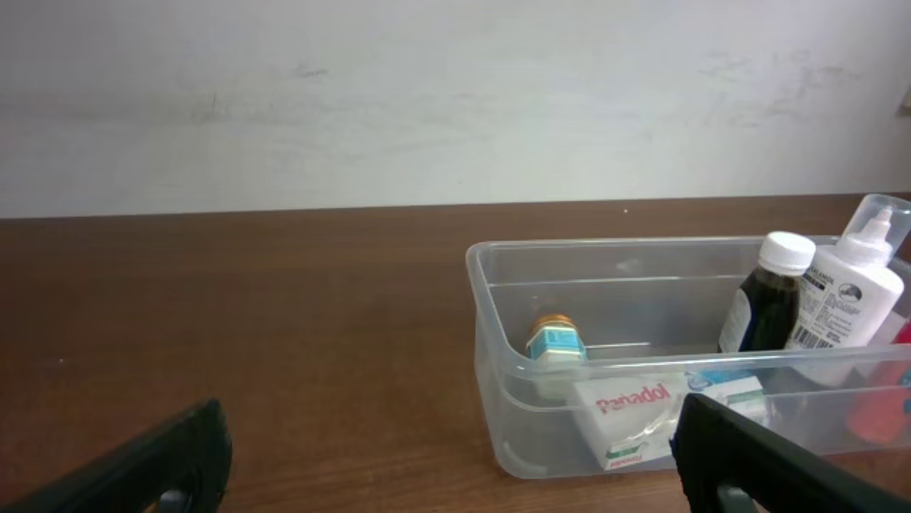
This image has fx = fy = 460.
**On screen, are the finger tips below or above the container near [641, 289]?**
below

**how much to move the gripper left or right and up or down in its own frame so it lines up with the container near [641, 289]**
right 140 mm and down 104 mm

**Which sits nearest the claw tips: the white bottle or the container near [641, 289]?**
container

